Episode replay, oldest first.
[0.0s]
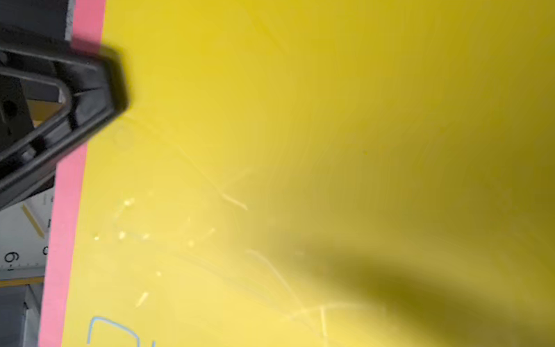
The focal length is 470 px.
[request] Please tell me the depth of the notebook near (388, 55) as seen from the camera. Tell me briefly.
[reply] 99 mm from the camera.
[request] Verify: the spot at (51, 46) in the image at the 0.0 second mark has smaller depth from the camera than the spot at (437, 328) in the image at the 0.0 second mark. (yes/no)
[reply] no
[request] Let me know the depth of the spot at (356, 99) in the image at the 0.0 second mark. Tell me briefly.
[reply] 104 mm.
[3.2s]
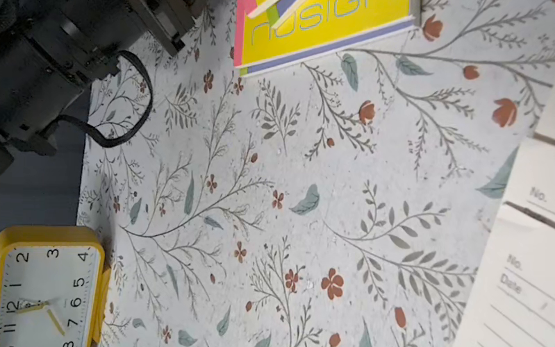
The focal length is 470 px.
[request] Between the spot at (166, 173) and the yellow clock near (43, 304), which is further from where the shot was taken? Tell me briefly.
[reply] The yellow clock near (43, 304), I'd say.
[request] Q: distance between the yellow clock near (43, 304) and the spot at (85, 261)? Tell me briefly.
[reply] Looks like 57 mm.
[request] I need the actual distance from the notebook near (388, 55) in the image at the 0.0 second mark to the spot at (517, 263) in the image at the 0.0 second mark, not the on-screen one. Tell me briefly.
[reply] ~49 mm
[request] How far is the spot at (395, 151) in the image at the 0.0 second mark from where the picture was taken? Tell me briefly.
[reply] It's roughly 103 mm from the lens.
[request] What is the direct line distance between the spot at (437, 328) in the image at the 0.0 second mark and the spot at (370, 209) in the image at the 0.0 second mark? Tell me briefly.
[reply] approx 30 mm
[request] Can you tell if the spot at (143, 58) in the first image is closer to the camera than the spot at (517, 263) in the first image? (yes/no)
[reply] no
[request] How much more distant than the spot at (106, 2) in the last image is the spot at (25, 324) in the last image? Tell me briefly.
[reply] Roughly 233 mm farther from the camera.
